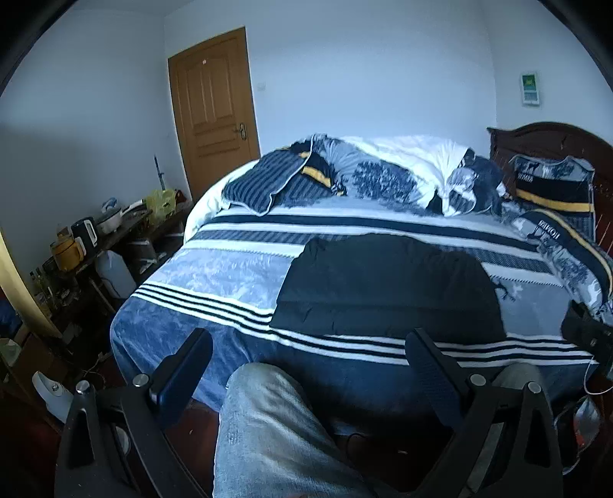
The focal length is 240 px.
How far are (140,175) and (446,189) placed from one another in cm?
256.4

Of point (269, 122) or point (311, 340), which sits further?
point (269, 122)

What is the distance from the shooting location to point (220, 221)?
3.659 ft

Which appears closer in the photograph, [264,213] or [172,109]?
[264,213]

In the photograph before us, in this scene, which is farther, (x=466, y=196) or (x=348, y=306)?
(x=466, y=196)

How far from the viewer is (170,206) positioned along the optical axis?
5.381 feet

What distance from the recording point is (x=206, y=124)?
2.101m

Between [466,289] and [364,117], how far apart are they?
1978 mm

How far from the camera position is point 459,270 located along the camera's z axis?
0.475 metres

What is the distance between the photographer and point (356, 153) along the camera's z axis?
114.3 cm

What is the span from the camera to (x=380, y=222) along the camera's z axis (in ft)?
3.026

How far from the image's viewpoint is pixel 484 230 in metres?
0.808

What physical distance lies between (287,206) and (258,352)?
33.06 inches

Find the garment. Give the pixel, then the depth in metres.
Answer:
(387, 284), 0.472 metres

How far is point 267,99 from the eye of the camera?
1872 mm

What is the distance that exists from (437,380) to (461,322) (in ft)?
1.411

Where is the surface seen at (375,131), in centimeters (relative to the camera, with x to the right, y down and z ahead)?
(64.8, -122.2, 187.9)

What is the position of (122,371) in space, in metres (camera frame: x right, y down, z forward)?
(-0.665, 0.397, 0.584)
